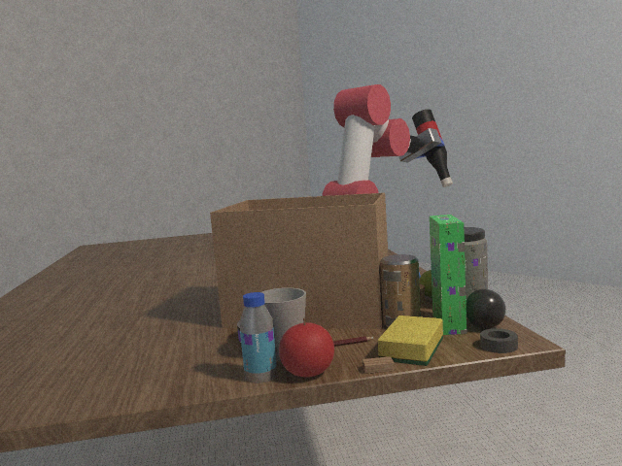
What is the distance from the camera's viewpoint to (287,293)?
862mm

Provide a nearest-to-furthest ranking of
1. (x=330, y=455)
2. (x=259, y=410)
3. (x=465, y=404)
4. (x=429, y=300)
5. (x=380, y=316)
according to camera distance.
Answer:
1. (x=259, y=410)
2. (x=380, y=316)
3. (x=429, y=300)
4. (x=330, y=455)
5. (x=465, y=404)

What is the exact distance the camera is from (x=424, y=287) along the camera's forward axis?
1040mm

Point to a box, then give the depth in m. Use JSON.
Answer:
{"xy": [448, 273], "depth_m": 0.851}

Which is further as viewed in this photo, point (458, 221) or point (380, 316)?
point (380, 316)

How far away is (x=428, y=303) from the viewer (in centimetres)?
104.2

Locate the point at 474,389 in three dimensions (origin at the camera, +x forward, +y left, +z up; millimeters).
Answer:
(2025, -633, -607)

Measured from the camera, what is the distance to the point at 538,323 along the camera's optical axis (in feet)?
8.743

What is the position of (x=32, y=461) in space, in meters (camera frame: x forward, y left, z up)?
(1.757, 0.934, -0.768)

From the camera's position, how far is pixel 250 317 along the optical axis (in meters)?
0.730

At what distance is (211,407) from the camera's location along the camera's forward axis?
0.701 m

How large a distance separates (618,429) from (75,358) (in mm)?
1660

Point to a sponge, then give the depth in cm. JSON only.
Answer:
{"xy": [411, 340], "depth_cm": 76.7}

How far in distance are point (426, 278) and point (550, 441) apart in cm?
97.6

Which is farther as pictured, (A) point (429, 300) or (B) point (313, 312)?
(A) point (429, 300)

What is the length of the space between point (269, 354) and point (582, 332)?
7.385ft

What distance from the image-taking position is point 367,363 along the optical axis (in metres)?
0.748

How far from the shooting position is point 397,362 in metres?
0.774

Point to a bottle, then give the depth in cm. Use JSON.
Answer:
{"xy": [258, 340], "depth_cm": 73.0}

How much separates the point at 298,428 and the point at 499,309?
1.189 meters
